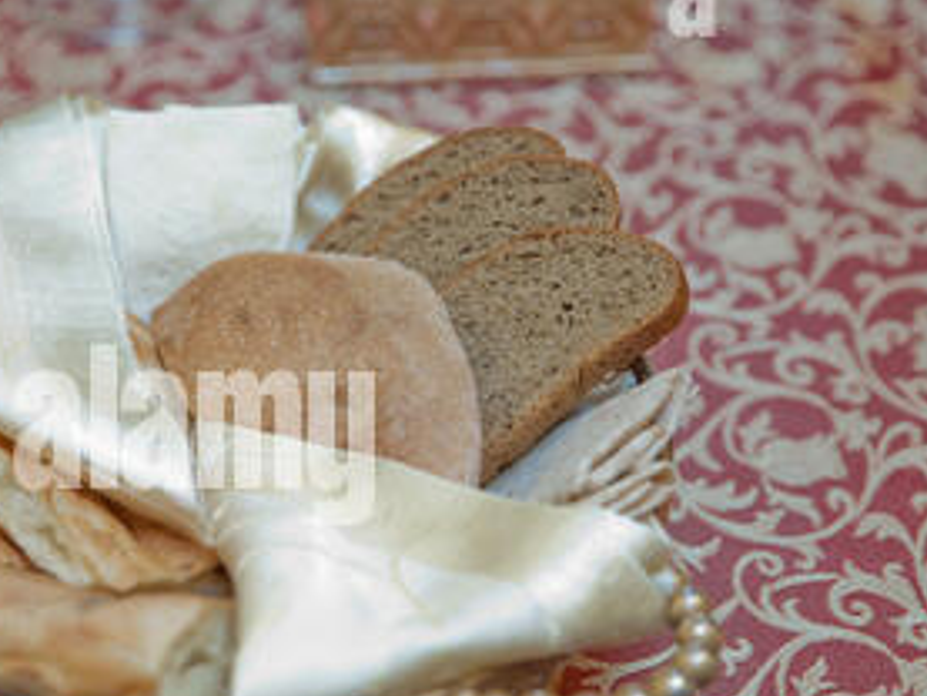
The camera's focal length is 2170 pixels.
please estimate depth for the dark rye bread slice at column 423, row 179
[cm] Digits only.
Answer: 69.4
What's the depth to the pita bread at column 332, row 342 (cm)? Digits only.
Answer: 63.1
Say the depth of point column 734, row 322. [cm] Digits only.
Answer: 73.8
Camera-to-point column 292, row 433 range (cm)? Digits only.
Answer: 61.6
